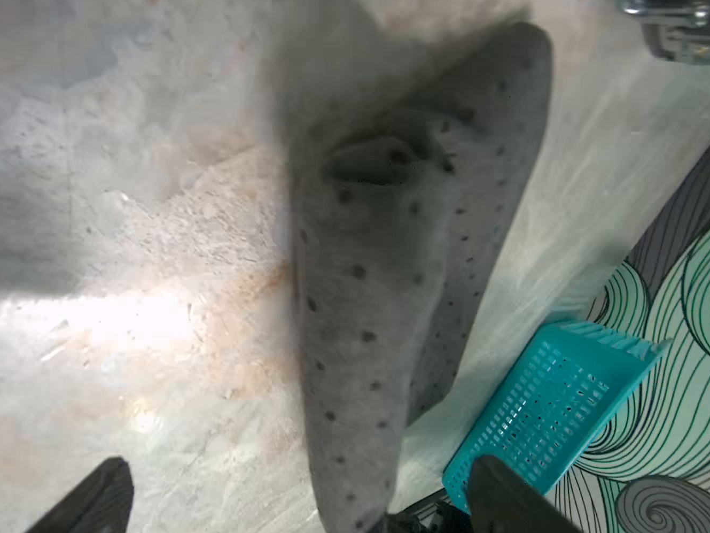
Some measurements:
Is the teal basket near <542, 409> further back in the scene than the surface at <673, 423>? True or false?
false
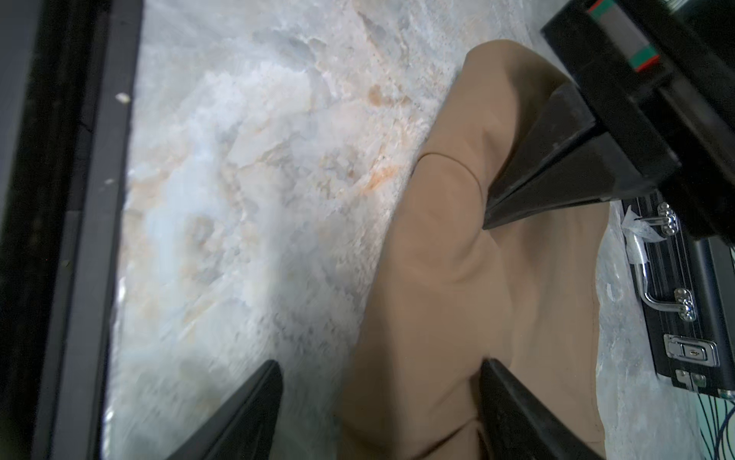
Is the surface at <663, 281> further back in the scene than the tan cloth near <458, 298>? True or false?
true
